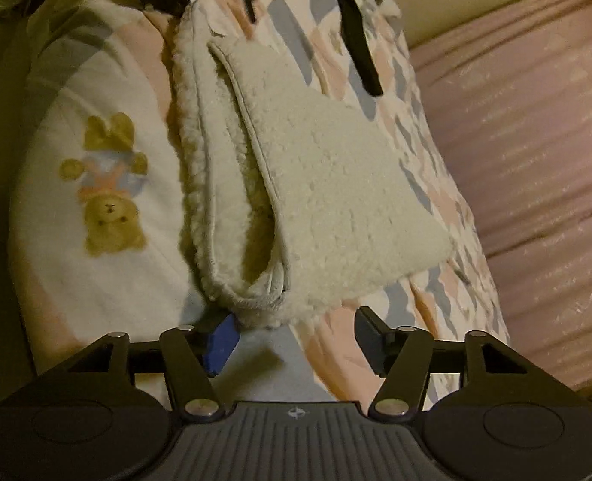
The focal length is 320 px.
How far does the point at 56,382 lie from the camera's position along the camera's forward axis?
5.4 centimetres

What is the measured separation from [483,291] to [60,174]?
1119 mm

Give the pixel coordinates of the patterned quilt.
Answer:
(408, 122)

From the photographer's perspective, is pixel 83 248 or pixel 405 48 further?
pixel 405 48

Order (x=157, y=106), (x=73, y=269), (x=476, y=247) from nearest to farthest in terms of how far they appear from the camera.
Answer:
(x=73, y=269) < (x=157, y=106) < (x=476, y=247)

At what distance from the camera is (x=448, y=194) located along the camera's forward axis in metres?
1.070

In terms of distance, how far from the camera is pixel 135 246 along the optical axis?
0.144 m

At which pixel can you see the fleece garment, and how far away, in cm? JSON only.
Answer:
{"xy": [301, 190], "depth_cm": 24.1}

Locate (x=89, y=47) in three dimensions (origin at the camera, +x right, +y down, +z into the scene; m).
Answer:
(-0.144, -0.134, 0.159)

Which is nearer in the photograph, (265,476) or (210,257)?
(265,476)

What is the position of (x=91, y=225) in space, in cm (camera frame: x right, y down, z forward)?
(-10.0, -0.8, 13.5)

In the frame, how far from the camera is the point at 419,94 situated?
127.4 centimetres

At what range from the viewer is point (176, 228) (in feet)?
0.528

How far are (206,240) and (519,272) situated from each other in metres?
1.975

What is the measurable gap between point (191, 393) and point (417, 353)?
59 mm

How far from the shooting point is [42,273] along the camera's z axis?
0.382ft

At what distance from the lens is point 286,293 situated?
0.165 m

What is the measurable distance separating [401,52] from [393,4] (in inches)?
20.73

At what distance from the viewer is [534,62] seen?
1378 millimetres
